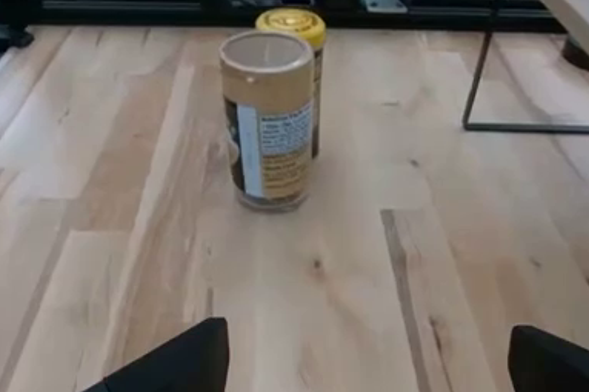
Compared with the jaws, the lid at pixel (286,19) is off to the left.
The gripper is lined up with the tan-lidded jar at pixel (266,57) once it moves 4.7 centimeters to the left and 6.5 centimeters up.
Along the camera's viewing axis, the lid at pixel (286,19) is 34.3 centimeters out.
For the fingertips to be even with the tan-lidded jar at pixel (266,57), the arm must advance 23.7 centimeters.
